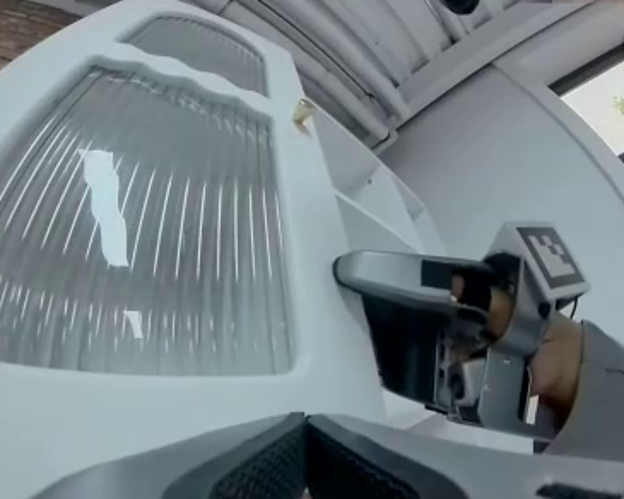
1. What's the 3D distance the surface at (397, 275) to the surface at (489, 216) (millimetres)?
approx 1201 millimetres
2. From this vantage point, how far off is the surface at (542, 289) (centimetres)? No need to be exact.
About 13 centimetres.
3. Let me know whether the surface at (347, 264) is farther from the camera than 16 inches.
No.
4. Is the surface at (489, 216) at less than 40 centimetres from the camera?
No.
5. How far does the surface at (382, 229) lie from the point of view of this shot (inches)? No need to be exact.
Maybe 19 inches.
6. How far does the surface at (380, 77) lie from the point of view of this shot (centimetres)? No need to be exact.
111 centimetres from the camera.
